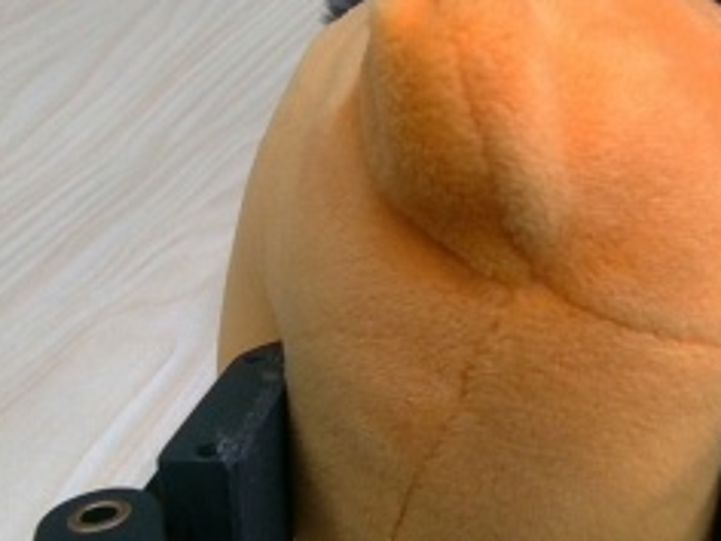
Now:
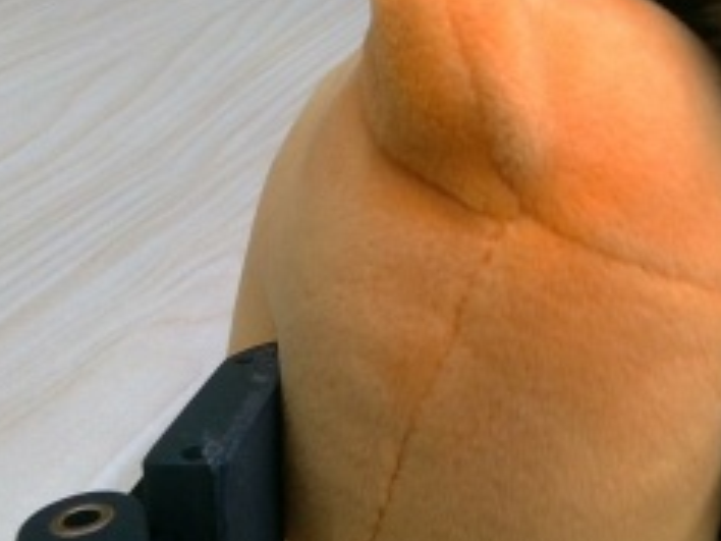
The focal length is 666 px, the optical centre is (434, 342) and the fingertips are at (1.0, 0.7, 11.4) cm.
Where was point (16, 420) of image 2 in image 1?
out of view
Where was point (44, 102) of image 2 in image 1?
out of view
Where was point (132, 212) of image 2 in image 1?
[87, 205]
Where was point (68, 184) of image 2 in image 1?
[18, 185]
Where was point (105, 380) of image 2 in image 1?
[80, 367]
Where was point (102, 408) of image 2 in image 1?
[81, 393]
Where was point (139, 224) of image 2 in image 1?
[95, 216]
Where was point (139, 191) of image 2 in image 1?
[90, 184]
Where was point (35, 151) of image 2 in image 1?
out of view
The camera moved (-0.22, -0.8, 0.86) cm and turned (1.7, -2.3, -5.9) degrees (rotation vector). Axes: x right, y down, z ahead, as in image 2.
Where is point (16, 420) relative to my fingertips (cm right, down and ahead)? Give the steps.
Same point in image 1: out of view, so can't triangulate
Depth ≈ 17.8 cm
Right of the camera = (x − centre x) × depth ÷ focal length = (16 − 434) × 17.8 ÷ 666 = -11.2 cm
Down from the camera = (y − centre y) × depth ÷ focal length = (420 − 342) × 17.8 ÷ 666 = 2.1 cm
Offset = (right, down, depth) − fingertips = (-11.2, 2.1, 17.8) − (1.0, 0.7, 11.4) = (-12.2, 1.4, 6.4) cm
Between the fingers? no
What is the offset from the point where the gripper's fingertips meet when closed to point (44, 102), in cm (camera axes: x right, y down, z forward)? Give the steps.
Same point in image 1: out of view, so can't triangulate
Depth ≈ 27.2 cm
Right of the camera ≈ -16.1 cm
Down from the camera ≈ -9.9 cm
Offset = (right, down, depth) − fingertips = (-16.1, -9.9, 27.2) − (1.0, 0.7, 11.4) = (-17.1, -10.6, 15.8) cm
Between the fingers? no
